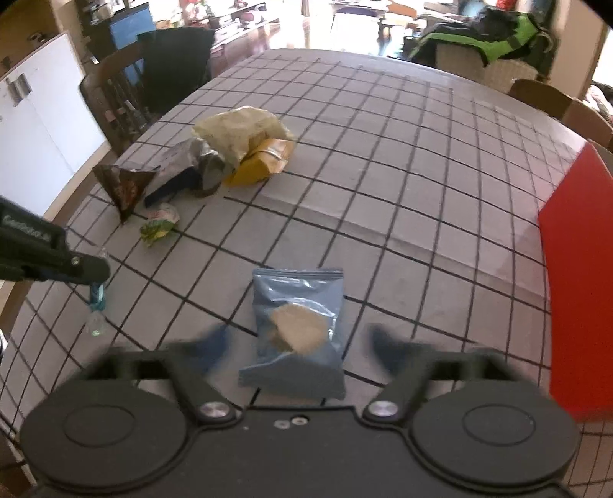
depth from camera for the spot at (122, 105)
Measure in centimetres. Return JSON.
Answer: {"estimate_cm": 77.0}
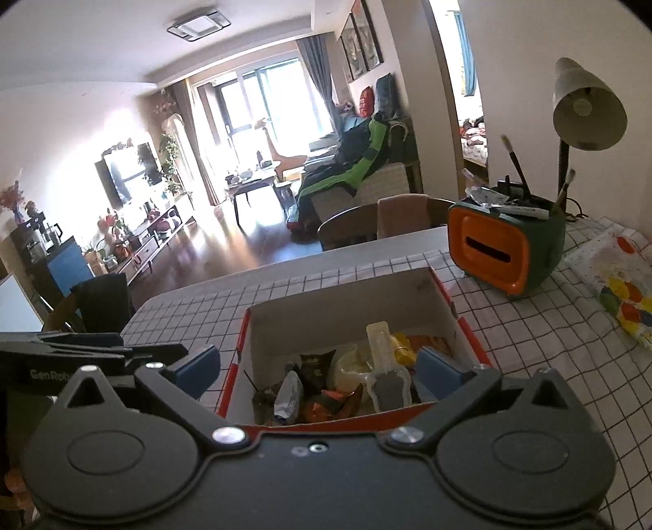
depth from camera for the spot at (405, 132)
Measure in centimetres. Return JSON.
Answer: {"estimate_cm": 194.8}
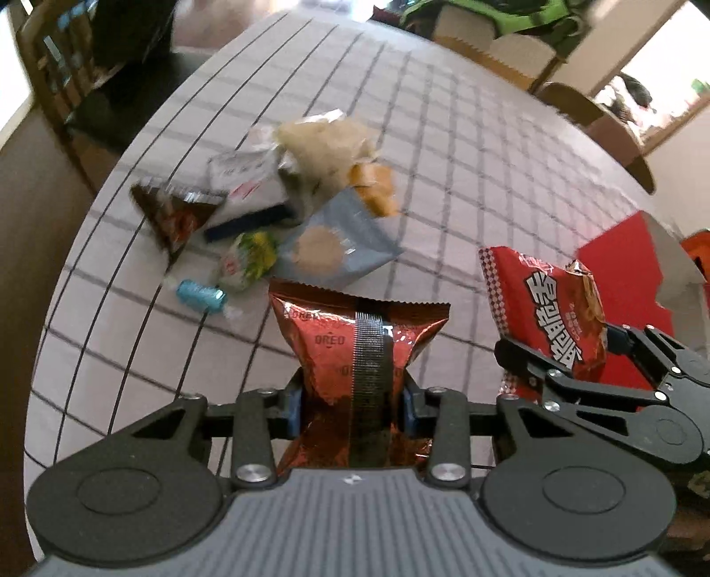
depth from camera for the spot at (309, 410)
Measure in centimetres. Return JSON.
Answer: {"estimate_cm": 11.7}
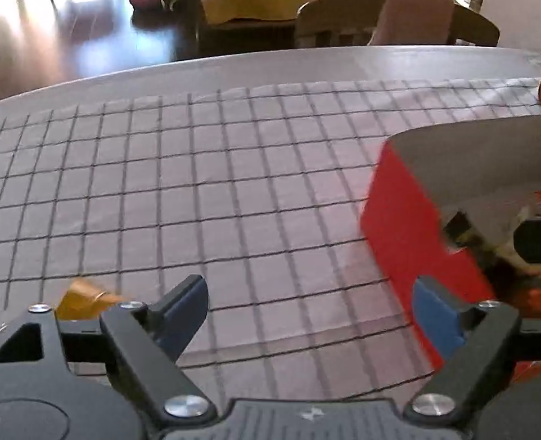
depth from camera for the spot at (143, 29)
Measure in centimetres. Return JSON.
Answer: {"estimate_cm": 230.3}
